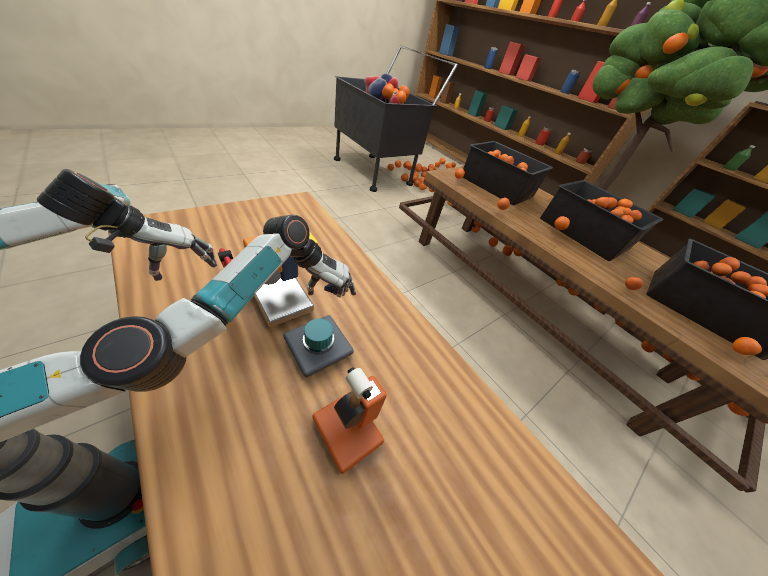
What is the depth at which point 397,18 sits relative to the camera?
14.674 feet

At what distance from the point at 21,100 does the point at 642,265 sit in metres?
6.015

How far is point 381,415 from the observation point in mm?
779

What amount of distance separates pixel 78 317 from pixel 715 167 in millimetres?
5539

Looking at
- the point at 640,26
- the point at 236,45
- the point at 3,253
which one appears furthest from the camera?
the point at 236,45

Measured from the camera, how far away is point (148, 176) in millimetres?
2824

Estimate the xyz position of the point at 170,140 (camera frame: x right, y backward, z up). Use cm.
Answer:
(-272.4, -347.5, 188.2)

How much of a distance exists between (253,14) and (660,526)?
6039 mm

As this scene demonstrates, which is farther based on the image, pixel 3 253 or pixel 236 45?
pixel 236 45

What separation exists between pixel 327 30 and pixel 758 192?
221.61 inches

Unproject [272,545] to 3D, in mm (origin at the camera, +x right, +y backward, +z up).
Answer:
(-229, -559, -529)

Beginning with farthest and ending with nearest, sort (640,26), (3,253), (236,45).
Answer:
(236,45), (640,26), (3,253)

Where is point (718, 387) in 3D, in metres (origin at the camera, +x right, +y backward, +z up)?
(1.620, -1.319, -0.482)

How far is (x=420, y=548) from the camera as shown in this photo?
59.6 centimetres

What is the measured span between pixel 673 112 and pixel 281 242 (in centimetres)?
326.5

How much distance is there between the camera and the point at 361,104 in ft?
10.141

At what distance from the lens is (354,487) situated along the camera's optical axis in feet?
2.135

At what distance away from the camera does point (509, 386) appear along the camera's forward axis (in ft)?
6.039

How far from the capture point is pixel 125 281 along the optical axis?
0.940 metres

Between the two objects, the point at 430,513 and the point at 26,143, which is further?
the point at 26,143

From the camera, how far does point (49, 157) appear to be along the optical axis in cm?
274.9

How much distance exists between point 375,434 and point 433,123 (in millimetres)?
6014

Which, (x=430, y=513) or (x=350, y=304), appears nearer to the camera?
(x=430, y=513)
